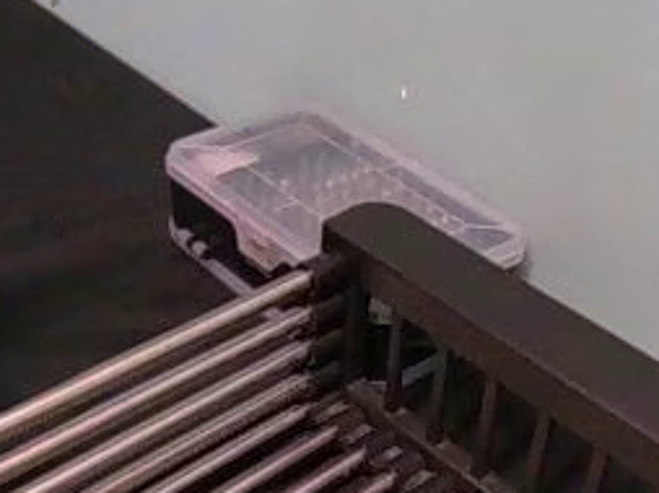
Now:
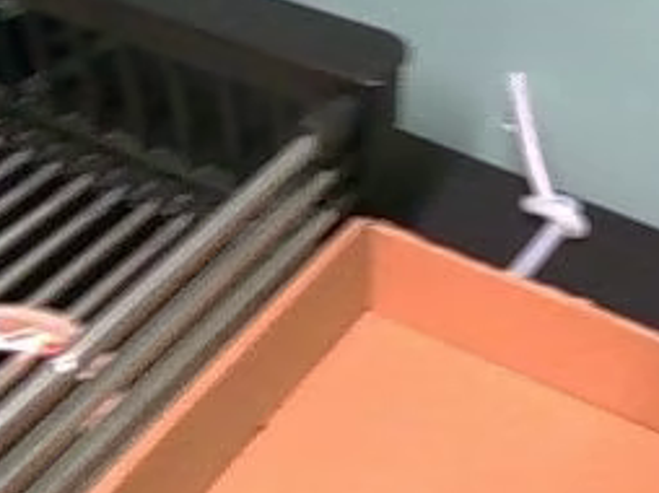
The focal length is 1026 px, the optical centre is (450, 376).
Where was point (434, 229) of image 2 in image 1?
out of view
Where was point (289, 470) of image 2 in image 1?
out of view
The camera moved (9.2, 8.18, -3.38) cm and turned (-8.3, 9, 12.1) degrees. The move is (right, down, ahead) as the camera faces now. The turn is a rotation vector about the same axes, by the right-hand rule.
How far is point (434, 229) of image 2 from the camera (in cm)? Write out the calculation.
Match in image 1: out of view, so can't triangulate
Depth ~ 40.2 cm
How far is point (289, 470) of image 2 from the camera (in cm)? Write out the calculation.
Match in image 1: out of view, so can't triangulate
Depth ~ 31.6 cm
